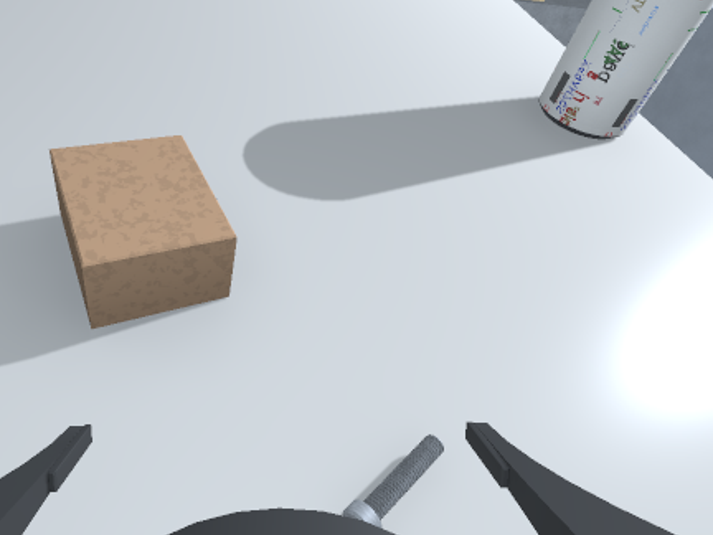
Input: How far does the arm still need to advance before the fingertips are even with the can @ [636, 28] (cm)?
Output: 22 cm
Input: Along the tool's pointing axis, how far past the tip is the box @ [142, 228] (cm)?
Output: 6 cm
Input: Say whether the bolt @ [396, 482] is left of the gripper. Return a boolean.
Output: false
